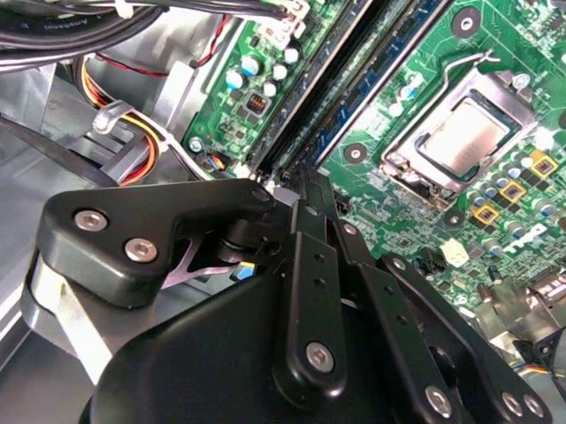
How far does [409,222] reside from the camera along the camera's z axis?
0.210 metres

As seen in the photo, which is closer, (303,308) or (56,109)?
(303,308)

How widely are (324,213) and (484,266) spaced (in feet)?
0.505

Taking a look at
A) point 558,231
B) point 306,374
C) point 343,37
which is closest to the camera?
point 306,374

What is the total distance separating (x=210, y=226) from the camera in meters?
0.106

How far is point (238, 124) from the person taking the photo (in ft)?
0.597

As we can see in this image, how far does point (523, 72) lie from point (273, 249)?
5.64 inches

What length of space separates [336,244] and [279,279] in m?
0.037

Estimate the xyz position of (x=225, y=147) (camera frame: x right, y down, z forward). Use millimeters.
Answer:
(-31, -33, 189)

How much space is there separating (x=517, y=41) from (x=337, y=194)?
109 millimetres

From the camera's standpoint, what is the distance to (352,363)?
78 millimetres

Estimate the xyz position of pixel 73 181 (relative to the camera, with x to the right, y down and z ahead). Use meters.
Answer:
(-0.075, -0.010, 0.126)

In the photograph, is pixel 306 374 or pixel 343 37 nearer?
pixel 306 374

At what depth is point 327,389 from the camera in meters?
0.062

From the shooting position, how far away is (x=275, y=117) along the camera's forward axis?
170 mm

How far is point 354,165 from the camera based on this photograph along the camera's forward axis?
0.627 ft

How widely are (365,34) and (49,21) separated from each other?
0.120 m

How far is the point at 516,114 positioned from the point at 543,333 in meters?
0.131

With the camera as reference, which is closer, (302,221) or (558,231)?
(302,221)

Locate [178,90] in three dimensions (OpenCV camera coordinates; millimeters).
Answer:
(-53, -61, 178)

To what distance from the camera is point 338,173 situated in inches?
7.66

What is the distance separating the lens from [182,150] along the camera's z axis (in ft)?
0.593

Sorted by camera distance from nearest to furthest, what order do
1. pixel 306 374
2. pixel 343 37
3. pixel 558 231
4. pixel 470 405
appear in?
1. pixel 306 374
2. pixel 470 405
3. pixel 343 37
4. pixel 558 231
